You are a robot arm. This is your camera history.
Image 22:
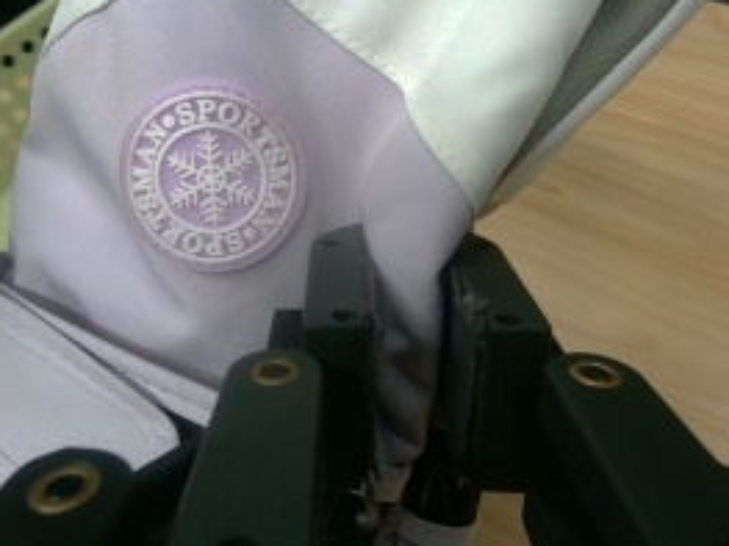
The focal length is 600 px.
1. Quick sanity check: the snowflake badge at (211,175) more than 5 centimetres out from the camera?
yes
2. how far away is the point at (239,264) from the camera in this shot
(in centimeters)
10.5
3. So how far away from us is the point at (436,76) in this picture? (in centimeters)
9.3
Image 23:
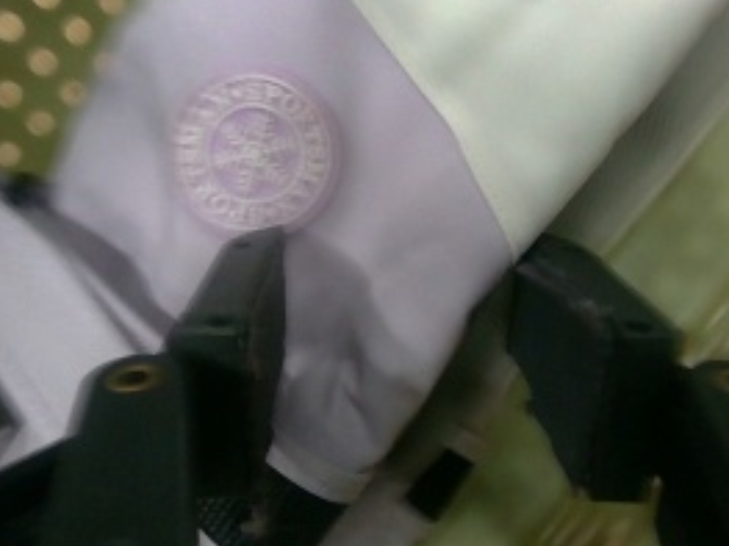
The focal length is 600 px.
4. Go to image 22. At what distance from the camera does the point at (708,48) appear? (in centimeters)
37.1
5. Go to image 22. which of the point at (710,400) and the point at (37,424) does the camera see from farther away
point at (710,400)
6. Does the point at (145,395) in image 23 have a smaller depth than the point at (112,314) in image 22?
yes
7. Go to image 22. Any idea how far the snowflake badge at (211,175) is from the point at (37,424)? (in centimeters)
5.2
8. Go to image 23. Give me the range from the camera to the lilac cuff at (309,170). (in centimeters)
9.8
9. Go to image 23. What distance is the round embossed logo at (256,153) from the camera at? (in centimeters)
9.6
